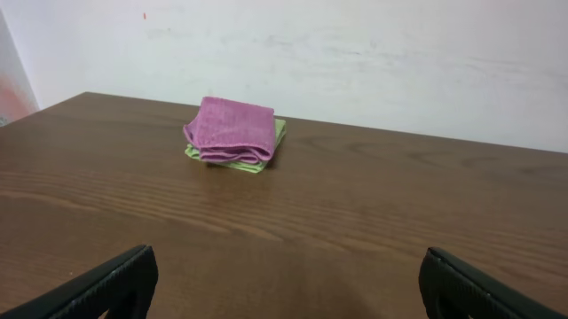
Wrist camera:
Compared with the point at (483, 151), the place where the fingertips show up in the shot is lower.
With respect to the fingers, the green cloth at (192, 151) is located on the left.
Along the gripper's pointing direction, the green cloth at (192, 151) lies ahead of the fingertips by 34.5 centimetres.
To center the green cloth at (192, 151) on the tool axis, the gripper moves 15.0 centimetres to the left and 11.7 centimetres down.
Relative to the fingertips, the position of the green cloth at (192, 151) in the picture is higher.
